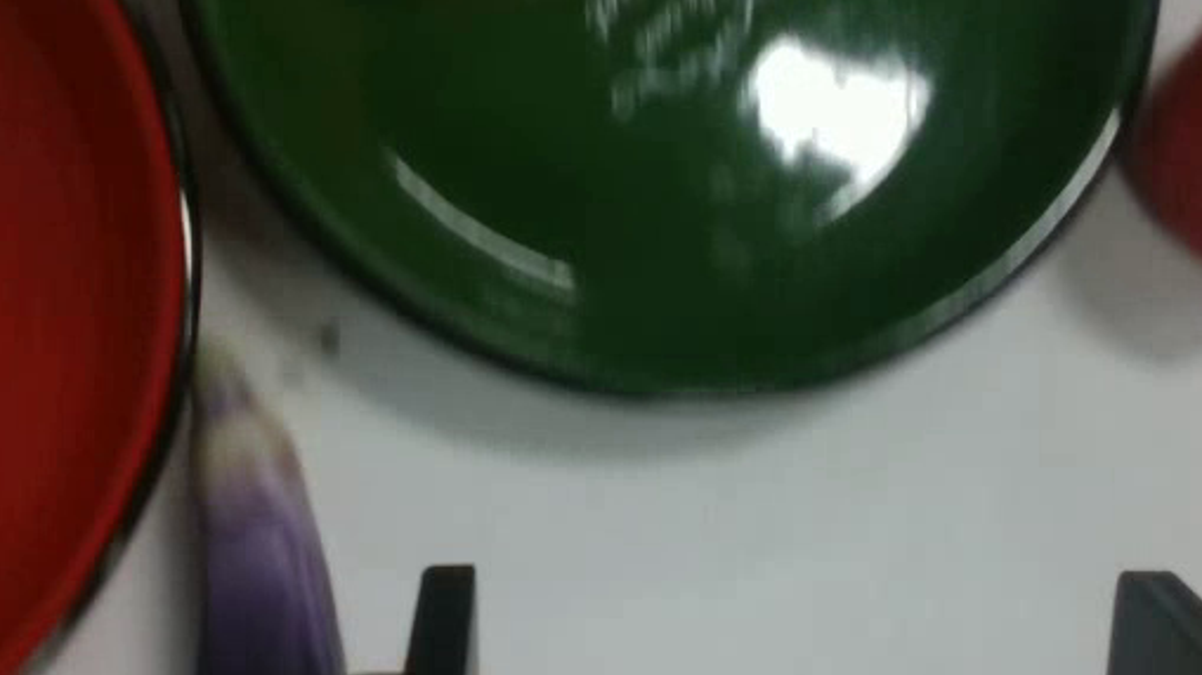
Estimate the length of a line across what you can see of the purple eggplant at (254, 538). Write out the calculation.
Real span ≈ 2.3 cm
Edges: (203, 539), (318, 537)
Span in the image = √((318 − 203)² + (539 − 537)²) = 115 px
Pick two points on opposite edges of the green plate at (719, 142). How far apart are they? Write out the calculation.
Real span ≈ 20.7 cm
Edges: (216, 90), (1139, 90)
Span in the image = 1139 − 216 = 923 px
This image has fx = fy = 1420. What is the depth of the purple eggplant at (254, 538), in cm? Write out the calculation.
Distance = focal length × real span ÷ span in the image = 1420 × 2.3 ÷ 115 = 28.4 cm
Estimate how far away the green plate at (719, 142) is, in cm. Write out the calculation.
Distance = focal length × real span ÷ span in the image = 1420 × 20.7 ÷ 923 = 31.8 cm
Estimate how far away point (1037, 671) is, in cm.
33.6
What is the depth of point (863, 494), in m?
0.339
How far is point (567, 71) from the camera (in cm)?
34.2
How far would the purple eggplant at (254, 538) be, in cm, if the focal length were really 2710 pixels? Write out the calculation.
Distance = focal length × real span ÷ span in the image = 2710 × 2.3 ÷ 115 = 54.2 cm
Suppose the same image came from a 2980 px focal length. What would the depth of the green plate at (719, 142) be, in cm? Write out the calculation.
Distance = focal length × real span ÷ span in the image = 2980 × 20.7 ÷ 923 = 66.8 cm
